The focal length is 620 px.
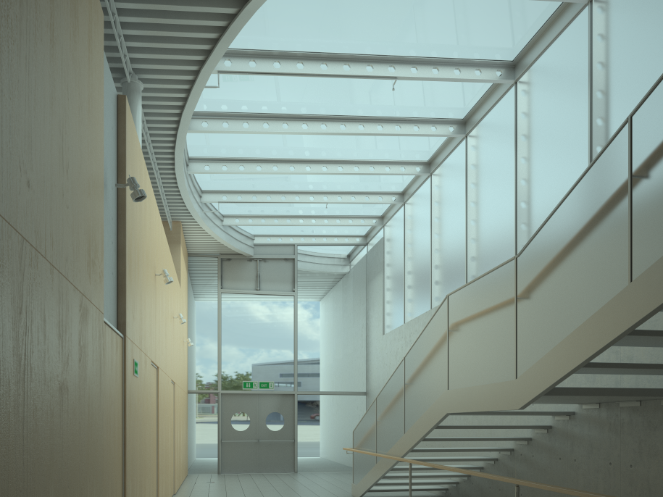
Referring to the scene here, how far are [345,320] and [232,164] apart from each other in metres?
6.25

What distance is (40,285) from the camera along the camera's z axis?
9.23ft

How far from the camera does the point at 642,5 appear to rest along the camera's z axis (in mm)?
6695

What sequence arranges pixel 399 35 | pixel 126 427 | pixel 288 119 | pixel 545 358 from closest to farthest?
pixel 545 358 → pixel 126 427 → pixel 399 35 → pixel 288 119

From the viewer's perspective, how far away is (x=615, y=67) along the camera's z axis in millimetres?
6978

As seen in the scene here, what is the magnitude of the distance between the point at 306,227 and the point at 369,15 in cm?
870

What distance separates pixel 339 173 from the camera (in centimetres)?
1218

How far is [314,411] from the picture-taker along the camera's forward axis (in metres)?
15.9

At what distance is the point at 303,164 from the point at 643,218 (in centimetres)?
882

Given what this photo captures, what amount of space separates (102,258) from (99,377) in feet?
2.72

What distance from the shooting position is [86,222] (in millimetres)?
3903

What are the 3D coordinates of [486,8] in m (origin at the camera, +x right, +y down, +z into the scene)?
(1.78, -2.63, 8.07)

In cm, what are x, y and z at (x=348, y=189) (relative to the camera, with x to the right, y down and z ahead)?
(37, -117, 1377)

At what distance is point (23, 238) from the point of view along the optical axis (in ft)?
8.62

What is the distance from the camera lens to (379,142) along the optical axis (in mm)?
11528

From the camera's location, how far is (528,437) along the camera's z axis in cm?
755

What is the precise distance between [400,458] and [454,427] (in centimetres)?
94

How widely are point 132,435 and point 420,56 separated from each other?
6.13 m

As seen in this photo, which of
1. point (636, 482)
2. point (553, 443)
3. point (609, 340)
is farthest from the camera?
point (553, 443)

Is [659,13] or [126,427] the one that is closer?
[126,427]

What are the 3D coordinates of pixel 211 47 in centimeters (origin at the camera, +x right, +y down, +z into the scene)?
(-128, -206, 748)

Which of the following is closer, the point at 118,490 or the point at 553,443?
the point at 118,490

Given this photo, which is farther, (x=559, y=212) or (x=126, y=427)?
(x=126, y=427)
